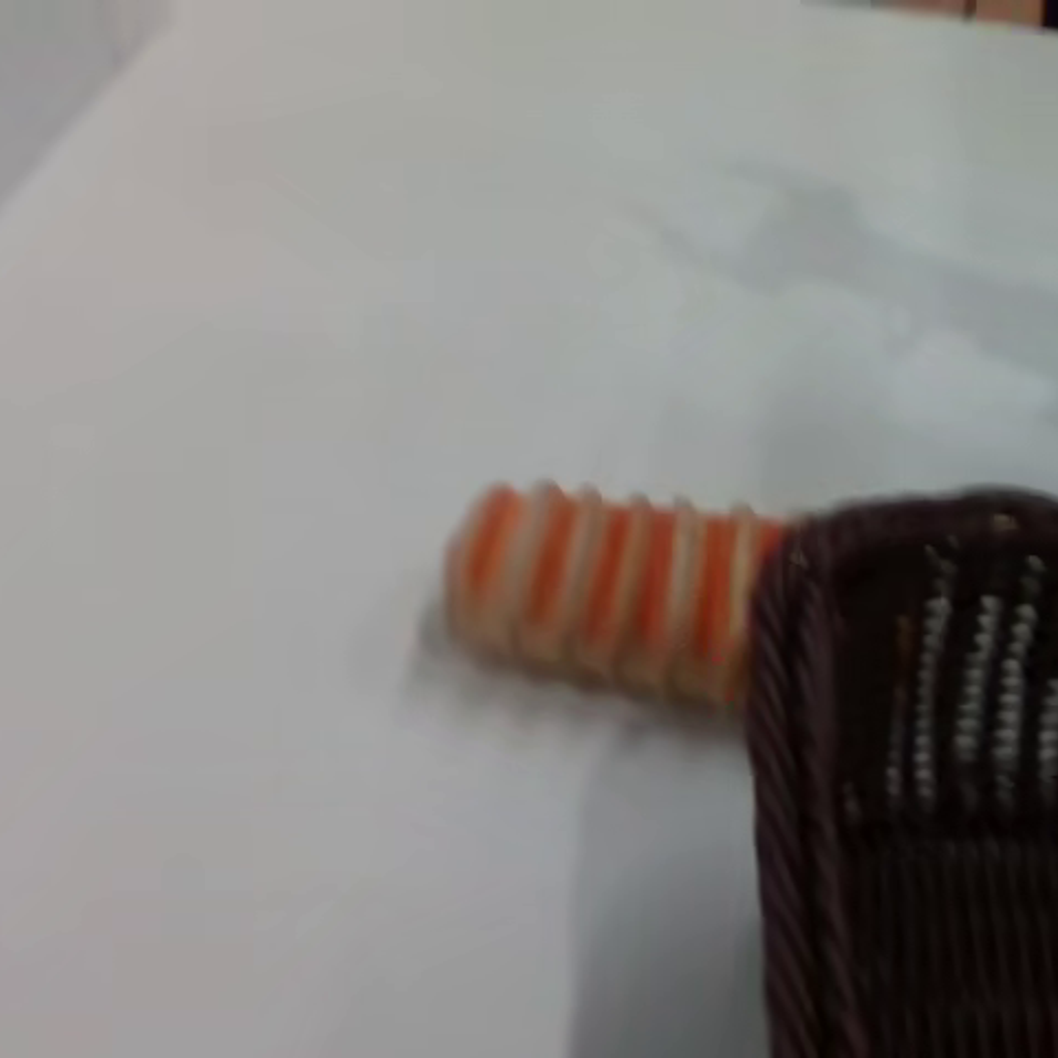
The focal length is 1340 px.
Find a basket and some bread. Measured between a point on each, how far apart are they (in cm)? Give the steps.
Basket: pixel (1056, 772), depth: about 38.1 cm
Bread: pixel (607, 587), depth: about 38.5 cm
Offset in the image plane: about 13.7 cm
Depth offset = 38.5 - 38.1 = 0.4 cm
Straight-line distance = sqrt(offset in the image plane^2 + depth offset^2) = sqrt(13.7^2 + 0.4^2) = 13.7 cm
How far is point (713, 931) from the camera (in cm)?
35.1
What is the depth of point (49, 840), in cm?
35.6
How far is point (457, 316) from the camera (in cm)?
51.7
